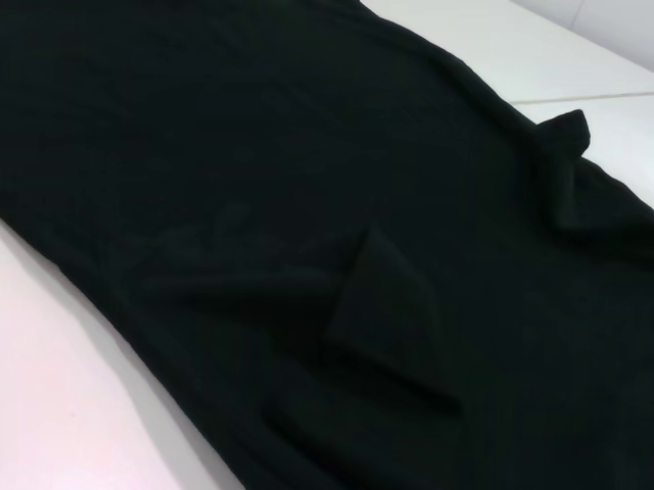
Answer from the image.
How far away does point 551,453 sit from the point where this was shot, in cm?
27.9 centimetres

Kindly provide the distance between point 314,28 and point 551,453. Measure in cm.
53.0 centimetres

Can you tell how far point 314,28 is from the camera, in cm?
67.8 centimetres

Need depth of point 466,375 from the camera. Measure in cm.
30.3 centimetres

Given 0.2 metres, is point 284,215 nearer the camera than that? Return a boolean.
False

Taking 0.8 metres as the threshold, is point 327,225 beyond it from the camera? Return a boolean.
False

